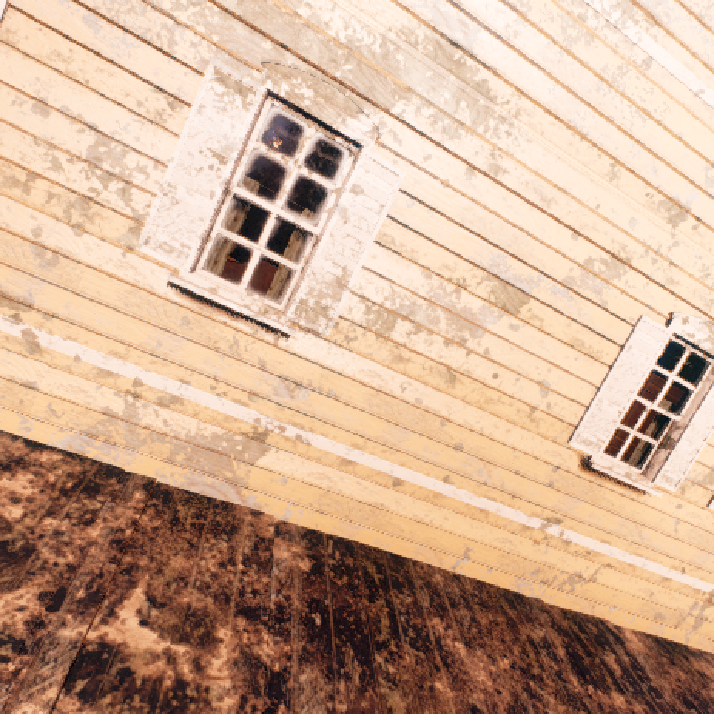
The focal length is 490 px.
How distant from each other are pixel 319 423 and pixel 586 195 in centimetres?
293

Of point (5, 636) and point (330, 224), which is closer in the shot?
point (5, 636)

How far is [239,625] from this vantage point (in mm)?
3112

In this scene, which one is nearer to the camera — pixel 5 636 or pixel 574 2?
pixel 5 636

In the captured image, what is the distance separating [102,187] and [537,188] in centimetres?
323

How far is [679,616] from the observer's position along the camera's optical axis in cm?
542

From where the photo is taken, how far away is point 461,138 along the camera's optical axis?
380cm

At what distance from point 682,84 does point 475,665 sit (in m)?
4.96

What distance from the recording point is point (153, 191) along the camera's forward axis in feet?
11.7

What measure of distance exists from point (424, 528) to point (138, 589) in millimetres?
2505

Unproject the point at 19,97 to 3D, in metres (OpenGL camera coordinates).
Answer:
(-2.12, 1.63, -3.33)

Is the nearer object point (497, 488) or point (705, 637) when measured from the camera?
point (497, 488)

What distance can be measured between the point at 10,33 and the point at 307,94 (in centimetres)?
181

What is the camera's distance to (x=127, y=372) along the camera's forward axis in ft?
12.5

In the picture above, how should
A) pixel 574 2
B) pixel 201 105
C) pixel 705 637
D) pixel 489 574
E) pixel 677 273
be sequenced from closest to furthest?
pixel 201 105
pixel 574 2
pixel 677 273
pixel 489 574
pixel 705 637

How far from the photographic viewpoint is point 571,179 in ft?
13.1

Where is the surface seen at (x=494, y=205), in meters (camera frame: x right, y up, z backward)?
(1.12, 1.20, -3.96)

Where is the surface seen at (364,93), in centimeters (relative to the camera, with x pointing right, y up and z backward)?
(7, 188, -362)

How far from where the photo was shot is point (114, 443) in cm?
391

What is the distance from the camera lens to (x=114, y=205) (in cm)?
354

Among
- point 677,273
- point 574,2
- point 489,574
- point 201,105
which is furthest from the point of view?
point 489,574

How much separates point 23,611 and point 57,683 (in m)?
0.46

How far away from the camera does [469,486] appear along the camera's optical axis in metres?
4.54
